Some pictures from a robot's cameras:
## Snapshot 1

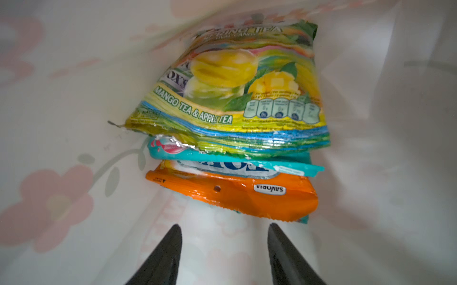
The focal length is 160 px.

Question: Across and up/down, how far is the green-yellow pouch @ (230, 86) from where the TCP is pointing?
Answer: right by 0.6 centimetres, up by 6.9 centimetres

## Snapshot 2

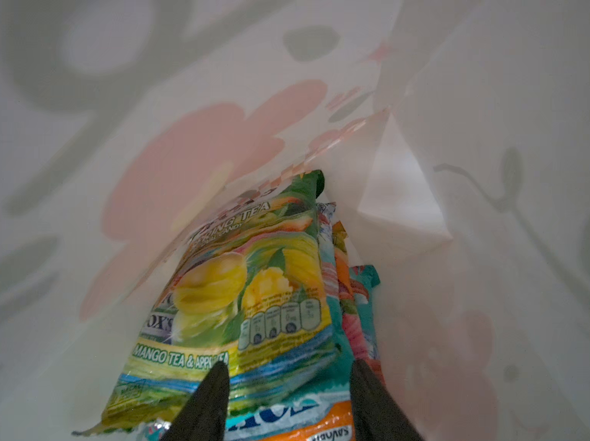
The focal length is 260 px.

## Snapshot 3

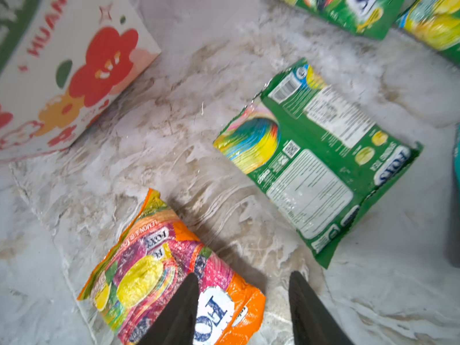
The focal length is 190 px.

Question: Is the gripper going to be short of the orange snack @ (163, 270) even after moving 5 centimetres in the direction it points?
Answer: yes

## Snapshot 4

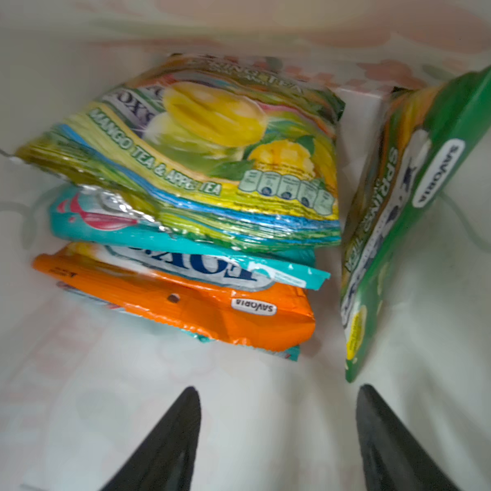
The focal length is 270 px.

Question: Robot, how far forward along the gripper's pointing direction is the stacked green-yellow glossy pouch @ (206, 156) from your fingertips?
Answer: 7.6 centimetres

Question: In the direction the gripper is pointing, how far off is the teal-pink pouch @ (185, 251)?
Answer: 5.4 centimetres

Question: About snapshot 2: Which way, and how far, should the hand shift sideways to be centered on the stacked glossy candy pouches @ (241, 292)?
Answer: left by 2.5 centimetres

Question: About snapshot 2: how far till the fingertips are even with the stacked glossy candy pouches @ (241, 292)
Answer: 5.1 centimetres

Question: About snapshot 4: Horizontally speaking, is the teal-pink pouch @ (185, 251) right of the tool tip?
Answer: no

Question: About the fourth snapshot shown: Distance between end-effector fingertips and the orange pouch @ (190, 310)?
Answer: 6.7 centimetres

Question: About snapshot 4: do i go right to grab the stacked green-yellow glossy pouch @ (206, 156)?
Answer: no

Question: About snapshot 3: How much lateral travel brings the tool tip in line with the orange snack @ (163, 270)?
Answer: left by 7.6 centimetres

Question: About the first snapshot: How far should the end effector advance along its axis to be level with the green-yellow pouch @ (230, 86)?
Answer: 6.3 centimetres

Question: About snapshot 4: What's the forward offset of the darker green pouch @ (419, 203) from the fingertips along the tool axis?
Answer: 4.3 centimetres

